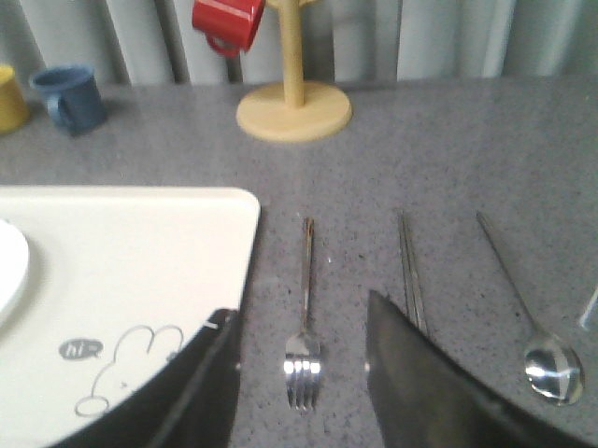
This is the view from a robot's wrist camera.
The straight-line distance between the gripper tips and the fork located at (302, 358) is 8 inches.
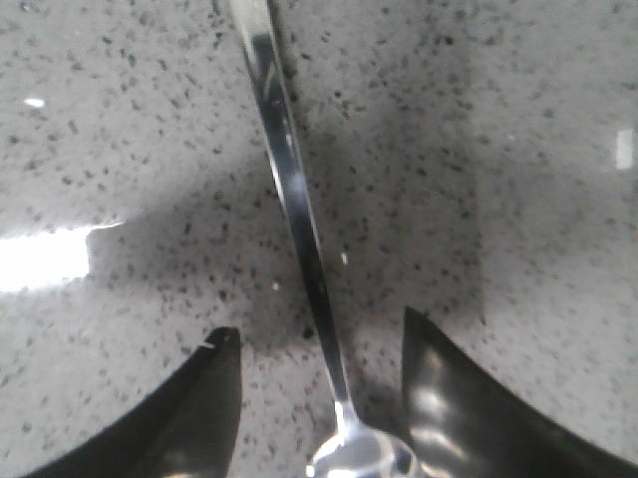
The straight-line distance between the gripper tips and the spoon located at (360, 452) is 2 inches.
